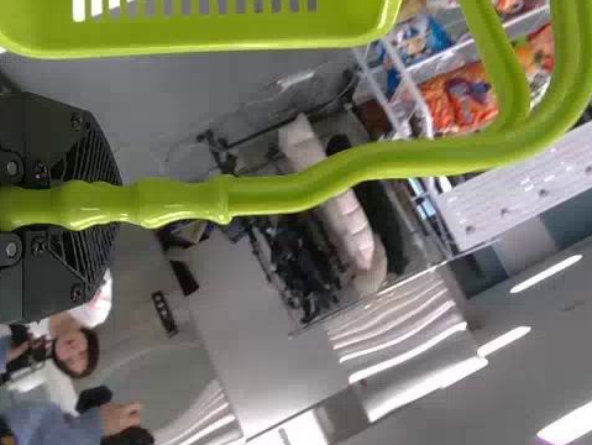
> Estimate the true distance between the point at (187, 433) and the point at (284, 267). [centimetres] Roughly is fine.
distance from the point at (187, 433) to the point at (284, 267) is roughly 151 cm
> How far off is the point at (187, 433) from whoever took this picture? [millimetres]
Seen from the camera, the point at (187, 433) lies at a depth of 3651 mm.
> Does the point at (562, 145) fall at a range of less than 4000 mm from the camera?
Yes.
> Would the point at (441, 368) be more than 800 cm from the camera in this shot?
No.
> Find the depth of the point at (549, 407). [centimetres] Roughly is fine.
Seen from the camera, the point at (549, 407) lies at a depth of 324 cm.
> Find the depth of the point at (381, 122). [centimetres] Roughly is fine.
The z-distance from the camera to the point at (381, 122) is 395 cm.
